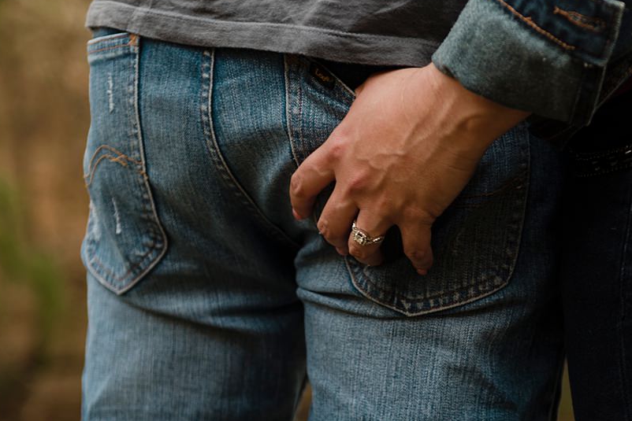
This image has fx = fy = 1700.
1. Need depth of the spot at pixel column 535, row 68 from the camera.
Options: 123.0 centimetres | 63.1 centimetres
123.0 centimetres
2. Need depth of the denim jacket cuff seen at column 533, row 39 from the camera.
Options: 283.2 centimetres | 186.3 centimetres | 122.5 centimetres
122.5 centimetres
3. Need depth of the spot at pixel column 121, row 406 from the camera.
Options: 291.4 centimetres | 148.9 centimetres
148.9 centimetres
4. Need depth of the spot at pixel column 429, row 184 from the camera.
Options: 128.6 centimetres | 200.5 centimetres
128.6 centimetres
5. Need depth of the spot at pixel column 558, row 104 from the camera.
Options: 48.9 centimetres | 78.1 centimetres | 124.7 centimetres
124.7 centimetres
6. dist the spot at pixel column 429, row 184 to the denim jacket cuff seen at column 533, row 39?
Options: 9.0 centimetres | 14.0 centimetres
14.0 centimetres
